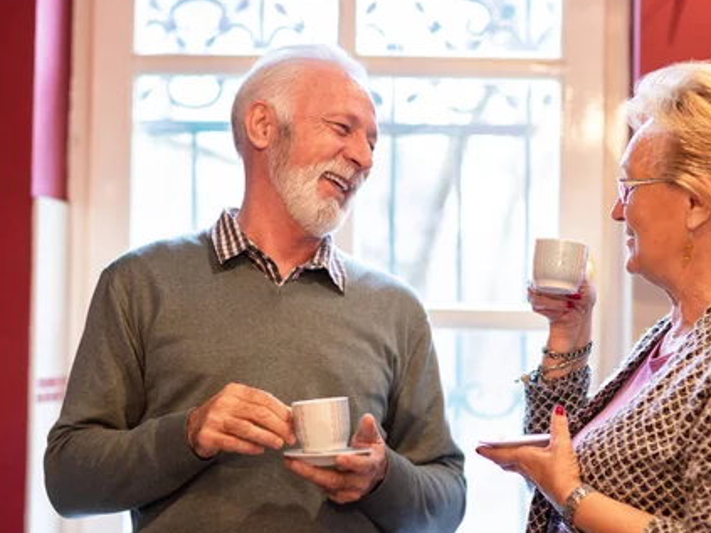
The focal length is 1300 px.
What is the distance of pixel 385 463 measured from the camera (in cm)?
206

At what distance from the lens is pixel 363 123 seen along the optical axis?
2.32 m

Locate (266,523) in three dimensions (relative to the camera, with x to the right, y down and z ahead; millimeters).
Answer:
(-145, 418, 2119)

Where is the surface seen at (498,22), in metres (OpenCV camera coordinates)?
(0.34, -0.57, 3.06)

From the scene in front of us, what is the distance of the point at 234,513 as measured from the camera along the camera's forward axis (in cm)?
212

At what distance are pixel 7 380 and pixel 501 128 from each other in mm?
1259

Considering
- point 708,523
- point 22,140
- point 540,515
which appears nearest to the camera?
point 708,523

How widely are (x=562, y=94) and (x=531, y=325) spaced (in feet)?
1.76

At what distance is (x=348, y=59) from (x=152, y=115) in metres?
0.85

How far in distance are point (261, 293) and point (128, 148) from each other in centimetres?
97

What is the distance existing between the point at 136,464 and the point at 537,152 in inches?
54.5

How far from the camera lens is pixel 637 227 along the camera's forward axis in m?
1.89

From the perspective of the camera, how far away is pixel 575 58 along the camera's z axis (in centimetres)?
300

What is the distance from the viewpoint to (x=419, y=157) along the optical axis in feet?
10.0

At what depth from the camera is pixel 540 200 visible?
3034 millimetres

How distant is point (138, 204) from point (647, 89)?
152 cm

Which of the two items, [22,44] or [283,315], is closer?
[283,315]

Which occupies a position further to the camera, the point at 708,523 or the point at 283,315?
the point at 283,315

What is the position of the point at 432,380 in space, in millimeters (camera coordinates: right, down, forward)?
(141, 209, 2379)

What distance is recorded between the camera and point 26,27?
9.52ft

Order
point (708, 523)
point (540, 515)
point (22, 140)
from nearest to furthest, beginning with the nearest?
point (708, 523), point (540, 515), point (22, 140)

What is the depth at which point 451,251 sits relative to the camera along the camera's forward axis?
3046 mm
